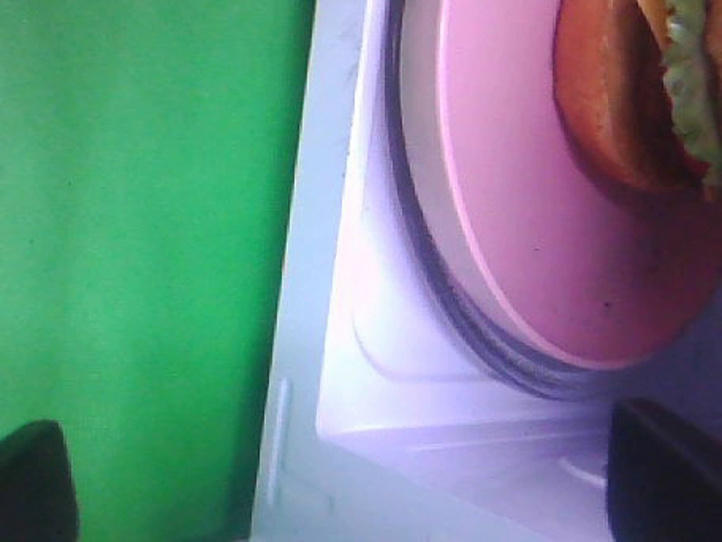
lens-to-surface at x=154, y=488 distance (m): 0.25
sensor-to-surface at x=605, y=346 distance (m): 0.28
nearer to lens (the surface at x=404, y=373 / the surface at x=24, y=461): surface at x=24, y=461
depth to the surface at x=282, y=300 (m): 0.25
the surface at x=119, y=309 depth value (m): 0.24
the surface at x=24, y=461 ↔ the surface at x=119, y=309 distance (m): 0.13
